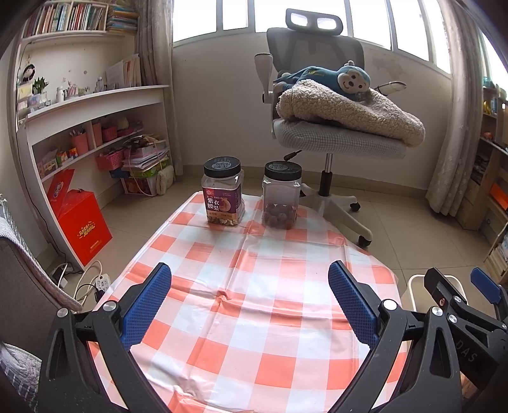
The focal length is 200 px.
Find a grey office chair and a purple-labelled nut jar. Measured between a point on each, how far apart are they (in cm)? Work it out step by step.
Grey office chair: at (333, 137), depth ≈ 48.6 cm
Purple-labelled nut jar: at (223, 194), depth ≈ 48.8 cm
Offset in the image plane ≈ 34.4 cm
Depth offset = 48.8 - 48.6 = 0.2 cm
Distance = √(offset in the image plane² + depth offset²) = √(34.4² + 0.2²) = 34.4 cm
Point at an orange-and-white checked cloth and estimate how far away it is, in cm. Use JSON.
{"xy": [254, 318], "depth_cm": 31.4}
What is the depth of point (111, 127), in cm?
98.3
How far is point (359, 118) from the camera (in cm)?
46.6
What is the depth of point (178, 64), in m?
1.058
